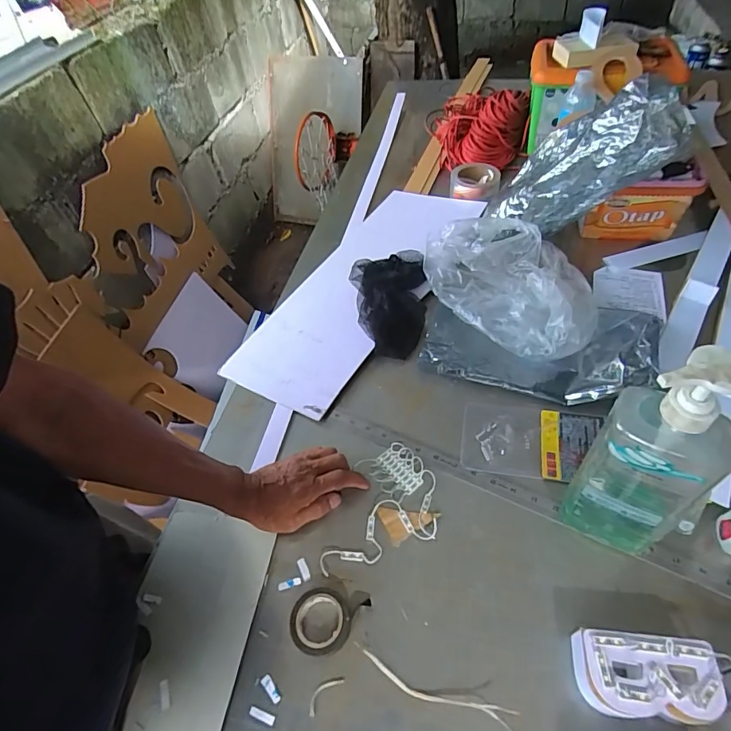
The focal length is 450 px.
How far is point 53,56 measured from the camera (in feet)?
3.408

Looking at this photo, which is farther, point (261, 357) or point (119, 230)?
point (119, 230)

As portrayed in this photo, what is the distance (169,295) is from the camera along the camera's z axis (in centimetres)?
148.3

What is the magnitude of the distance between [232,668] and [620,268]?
0.809 metres

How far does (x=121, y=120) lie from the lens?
1.227 m

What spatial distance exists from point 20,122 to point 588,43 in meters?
1.232

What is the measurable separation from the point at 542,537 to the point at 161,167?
1.470 m

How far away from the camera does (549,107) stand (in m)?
0.906

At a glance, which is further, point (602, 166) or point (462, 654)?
point (602, 166)

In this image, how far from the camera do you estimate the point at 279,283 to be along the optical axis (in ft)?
6.363

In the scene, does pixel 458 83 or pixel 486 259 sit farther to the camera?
pixel 458 83

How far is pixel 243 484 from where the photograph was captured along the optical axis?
1.783 feet

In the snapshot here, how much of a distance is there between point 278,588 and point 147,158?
4.319ft

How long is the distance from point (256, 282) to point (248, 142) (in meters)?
0.594

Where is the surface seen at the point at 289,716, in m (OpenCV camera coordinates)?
(-0.071, 0.331, 0.454)

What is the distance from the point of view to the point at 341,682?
465 mm

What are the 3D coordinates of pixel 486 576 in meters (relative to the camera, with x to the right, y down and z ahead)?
(0.134, 0.231, 0.508)

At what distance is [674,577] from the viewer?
48.2 centimetres

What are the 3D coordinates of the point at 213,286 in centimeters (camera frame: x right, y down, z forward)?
(-56.2, -29.6, 168.0)

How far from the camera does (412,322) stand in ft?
2.353

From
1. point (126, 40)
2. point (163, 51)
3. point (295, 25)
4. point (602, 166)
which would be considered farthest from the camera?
point (295, 25)

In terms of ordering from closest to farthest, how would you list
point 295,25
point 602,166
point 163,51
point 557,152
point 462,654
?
point 462,654, point 602,166, point 557,152, point 163,51, point 295,25

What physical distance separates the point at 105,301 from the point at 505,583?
120.9cm
